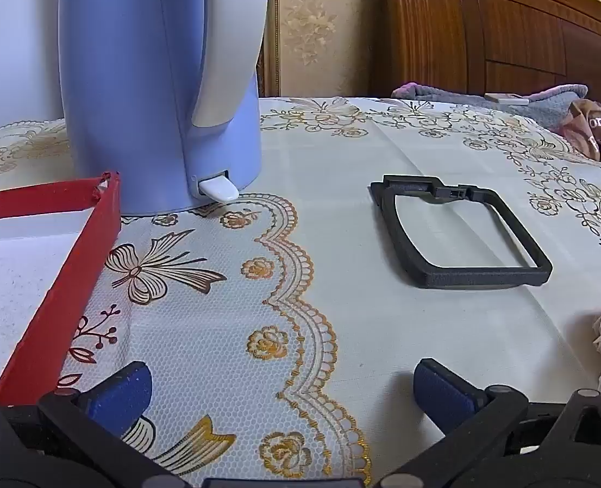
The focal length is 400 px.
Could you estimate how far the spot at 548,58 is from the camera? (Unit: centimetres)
92.5 centimetres
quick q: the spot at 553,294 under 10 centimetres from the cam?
no
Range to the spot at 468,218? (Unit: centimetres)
26.3 centimetres
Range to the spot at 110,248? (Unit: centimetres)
20.1 centimetres
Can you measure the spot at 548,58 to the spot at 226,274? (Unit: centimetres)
118.1 centimetres
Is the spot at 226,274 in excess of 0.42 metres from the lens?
no
